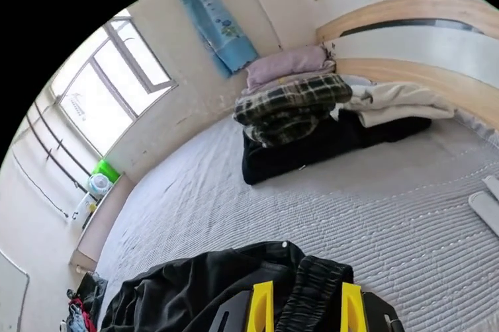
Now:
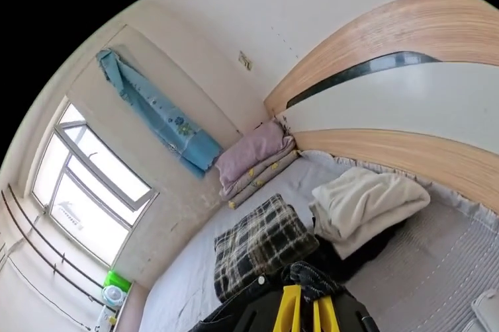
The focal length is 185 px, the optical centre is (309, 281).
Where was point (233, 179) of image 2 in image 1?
[260, 82]
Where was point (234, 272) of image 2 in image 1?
[262, 97]
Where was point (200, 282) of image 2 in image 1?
[197, 161]
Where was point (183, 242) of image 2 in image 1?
[185, 138]
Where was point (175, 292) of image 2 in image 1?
[165, 176]
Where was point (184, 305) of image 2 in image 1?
[173, 182]
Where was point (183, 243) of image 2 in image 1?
[185, 139]
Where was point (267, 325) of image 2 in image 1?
moved
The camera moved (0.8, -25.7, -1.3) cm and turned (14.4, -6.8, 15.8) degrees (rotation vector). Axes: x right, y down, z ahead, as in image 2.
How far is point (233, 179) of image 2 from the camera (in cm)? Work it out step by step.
In image 1: (260, 82)
Lens distortion: too large to triangulate
Estimated depth ≈ 116.9 cm
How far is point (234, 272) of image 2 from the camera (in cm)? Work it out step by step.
In image 1: (262, 97)
Lens distortion: too large to triangulate
Estimated depth ≈ 38.9 cm
